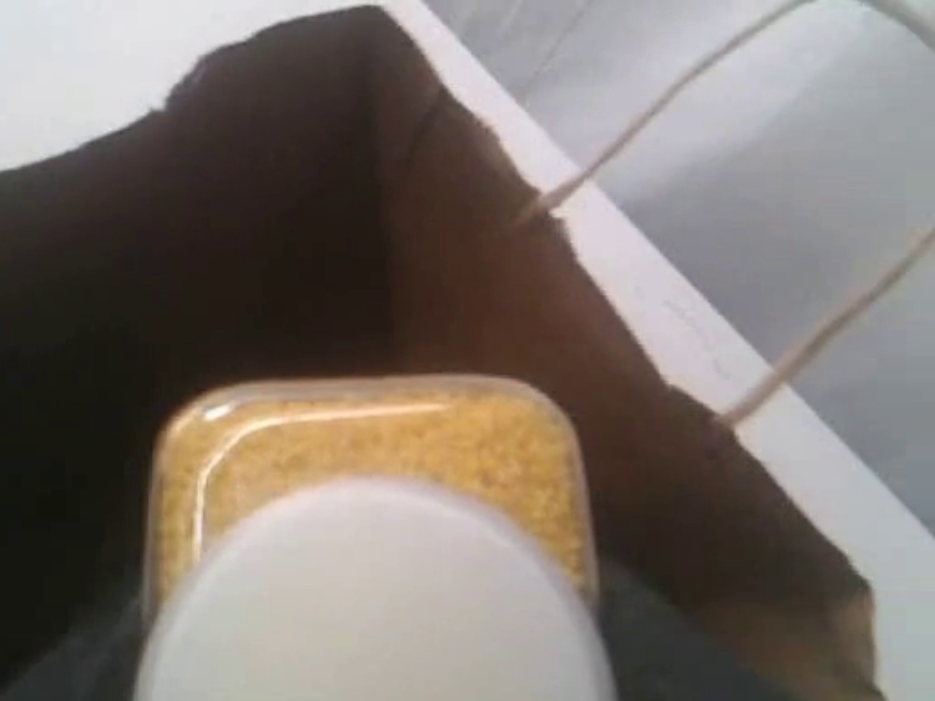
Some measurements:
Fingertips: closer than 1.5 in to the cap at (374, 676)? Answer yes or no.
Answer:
No
